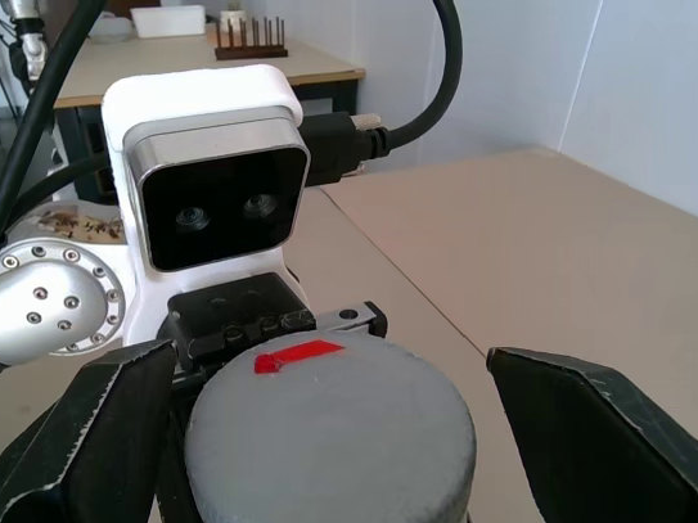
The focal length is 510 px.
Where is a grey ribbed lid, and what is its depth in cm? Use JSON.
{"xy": [325, 450], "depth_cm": 7.8}
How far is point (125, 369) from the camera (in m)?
0.077
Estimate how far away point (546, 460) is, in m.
0.082
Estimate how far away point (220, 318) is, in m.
0.141
